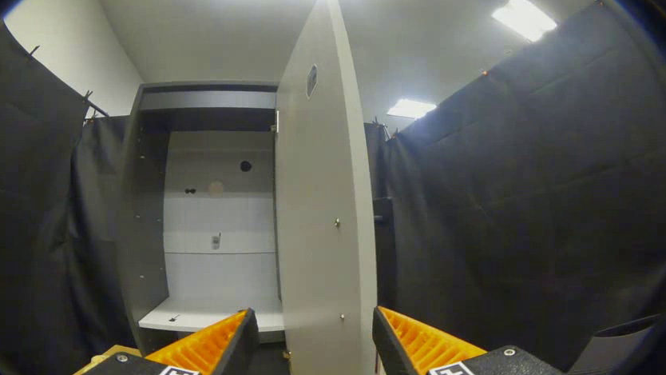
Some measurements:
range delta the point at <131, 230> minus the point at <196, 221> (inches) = -10
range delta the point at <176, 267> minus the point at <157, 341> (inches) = 9
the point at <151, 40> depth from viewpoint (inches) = 55
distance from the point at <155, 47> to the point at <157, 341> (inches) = 94
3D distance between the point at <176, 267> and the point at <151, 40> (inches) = 84
